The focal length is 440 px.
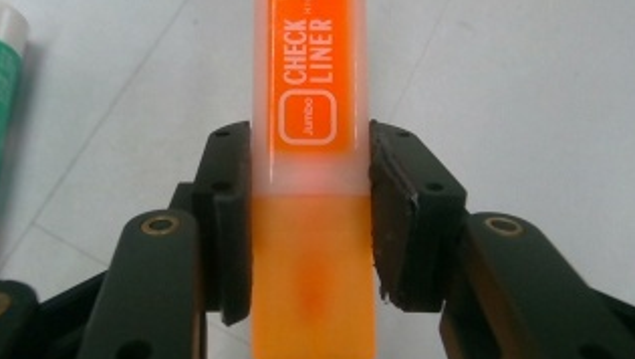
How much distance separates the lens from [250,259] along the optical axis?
0.261 ft

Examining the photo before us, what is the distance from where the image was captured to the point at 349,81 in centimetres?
9.1

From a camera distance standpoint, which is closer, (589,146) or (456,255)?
(456,255)

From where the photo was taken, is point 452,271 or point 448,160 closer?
point 452,271

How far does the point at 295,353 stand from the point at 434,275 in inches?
1.19

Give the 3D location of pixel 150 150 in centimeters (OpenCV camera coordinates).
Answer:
(-5.9, -1.0, 15.1)

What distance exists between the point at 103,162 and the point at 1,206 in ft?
0.12

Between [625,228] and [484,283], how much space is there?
0.12 meters

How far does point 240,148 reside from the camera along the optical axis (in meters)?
0.09

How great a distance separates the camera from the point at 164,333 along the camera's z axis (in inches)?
1.98

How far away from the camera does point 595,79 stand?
0.586ft

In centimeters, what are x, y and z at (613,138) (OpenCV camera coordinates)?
(10.8, -1.5, 17.1)

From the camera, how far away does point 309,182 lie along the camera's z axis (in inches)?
3.44

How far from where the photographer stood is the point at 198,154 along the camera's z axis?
0.15 metres

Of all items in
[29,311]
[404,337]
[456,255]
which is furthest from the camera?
[404,337]

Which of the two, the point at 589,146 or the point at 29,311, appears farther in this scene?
the point at 589,146

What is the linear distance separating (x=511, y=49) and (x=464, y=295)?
13.5 cm

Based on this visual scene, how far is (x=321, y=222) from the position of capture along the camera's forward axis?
3.42 inches

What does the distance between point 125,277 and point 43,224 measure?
10.3cm

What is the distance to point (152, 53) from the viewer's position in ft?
0.53

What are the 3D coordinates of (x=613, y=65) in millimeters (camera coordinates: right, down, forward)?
(114, -44, 182)

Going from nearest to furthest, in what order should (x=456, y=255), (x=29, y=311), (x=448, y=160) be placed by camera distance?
(x=29, y=311), (x=456, y=255), (x=448, y=160)

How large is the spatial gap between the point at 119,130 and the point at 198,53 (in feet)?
0.14
